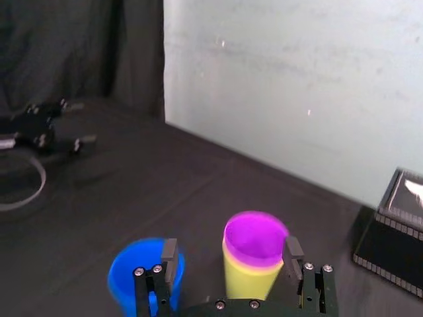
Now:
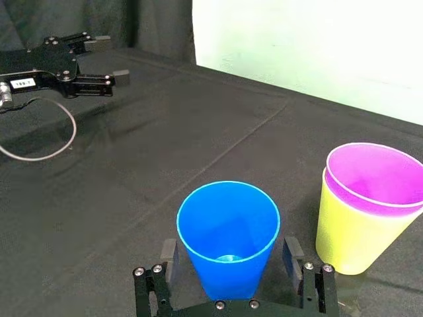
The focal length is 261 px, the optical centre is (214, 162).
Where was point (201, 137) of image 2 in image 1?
[153, 191]
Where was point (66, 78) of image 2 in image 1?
[41, 143]
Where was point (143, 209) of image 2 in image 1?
[94, 254]
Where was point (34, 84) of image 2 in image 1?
[13, 144]
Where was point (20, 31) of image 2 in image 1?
[2, 79]
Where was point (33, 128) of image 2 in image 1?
[3, 172]
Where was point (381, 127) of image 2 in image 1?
[299, 191]
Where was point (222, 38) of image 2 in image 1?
[189, 94]
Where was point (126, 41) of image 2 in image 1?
[103, 89]
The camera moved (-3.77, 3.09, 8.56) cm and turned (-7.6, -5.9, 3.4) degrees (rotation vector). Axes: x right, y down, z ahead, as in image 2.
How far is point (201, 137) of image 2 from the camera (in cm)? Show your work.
Same point in image 1: (153, 191)
Lens distortion: small
Corrected for the turn = (153, 191) rotated by (7.6, 5.9, -3.4) degrees = (182, 159)
Disparity in y = 159 - 137 = 22 px
Pixels from centre = 159 - 162 = -3 px
Depth = (focal length * move down - pixels from centre * move ahead) / disparity = (261 * 3.09 - (-3) * 8.56) / 22 = (806.49 - (-25.68)) / 22 = 832.17 / 22 = 37.8 cm
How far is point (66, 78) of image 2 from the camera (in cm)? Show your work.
Same point in image 1: (41, 143)
Lens distortion: small
Corrected for the turn = (41, 143) rotated by (7.6, 5.9, -3.4) degrees = (73, 119)
Disparity in y = 119 - 78 = 41 px
Pixels from centre = 119 - 162 = -43 px
Depth = (focal length * move down - pixels from centre * move ahead) / disparity = (261 * 3.09 - (-43) * 8.56) / 41 = (806.49 - (-368.08)) / 41 = 1174.57 / 41 = 28.6 cm
